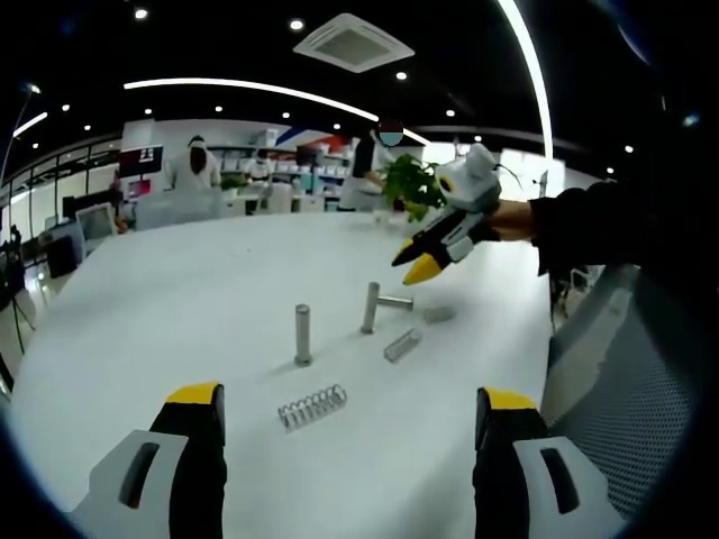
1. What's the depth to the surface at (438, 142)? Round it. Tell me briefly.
About 456 centimetres from the camera.
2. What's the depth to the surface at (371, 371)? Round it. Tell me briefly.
About 21 centimetres from the camera.
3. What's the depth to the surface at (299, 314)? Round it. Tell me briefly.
About 19 centimetres from the camera.
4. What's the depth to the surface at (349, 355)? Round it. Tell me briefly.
About 23 centimetres from the camera.
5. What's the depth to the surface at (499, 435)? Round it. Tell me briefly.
About 6 centimetres from the camera.
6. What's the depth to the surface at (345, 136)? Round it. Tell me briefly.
About 477 centimetres from the camera.
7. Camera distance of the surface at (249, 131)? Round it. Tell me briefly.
375 centimetres.
